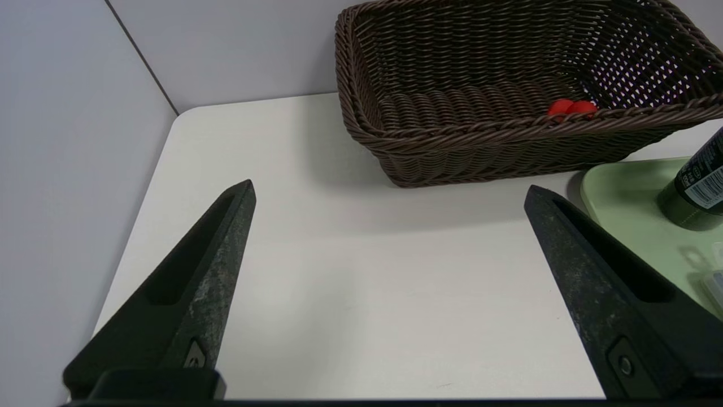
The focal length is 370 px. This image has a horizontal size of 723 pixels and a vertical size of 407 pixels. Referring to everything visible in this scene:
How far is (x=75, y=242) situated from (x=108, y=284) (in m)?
0.05

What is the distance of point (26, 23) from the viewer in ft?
0.89

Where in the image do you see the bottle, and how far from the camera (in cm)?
(697,186), 27.6 cm

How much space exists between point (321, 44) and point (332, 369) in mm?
331

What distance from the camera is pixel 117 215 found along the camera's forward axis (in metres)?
0.35

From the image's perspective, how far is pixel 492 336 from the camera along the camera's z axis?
0.882ft

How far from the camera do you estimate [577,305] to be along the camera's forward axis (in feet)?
0.30

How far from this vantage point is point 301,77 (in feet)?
1.44

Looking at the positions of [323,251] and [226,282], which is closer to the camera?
[226,282]

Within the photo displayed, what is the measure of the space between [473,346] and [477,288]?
46mm

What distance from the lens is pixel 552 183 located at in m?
0.34

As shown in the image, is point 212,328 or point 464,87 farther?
point 464,87

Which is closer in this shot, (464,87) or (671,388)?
(671,388)

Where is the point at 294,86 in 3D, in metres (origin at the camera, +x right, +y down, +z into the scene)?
(-0.079, -0.140, 0.448)

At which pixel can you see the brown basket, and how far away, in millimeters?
(480, 147), 280 millimeters

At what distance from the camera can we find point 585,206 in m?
0.32

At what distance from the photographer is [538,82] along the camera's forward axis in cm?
41.2

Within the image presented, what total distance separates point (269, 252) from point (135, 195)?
169mm

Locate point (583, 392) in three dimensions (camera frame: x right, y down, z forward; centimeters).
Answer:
(15.2, 12.8, 24.3)
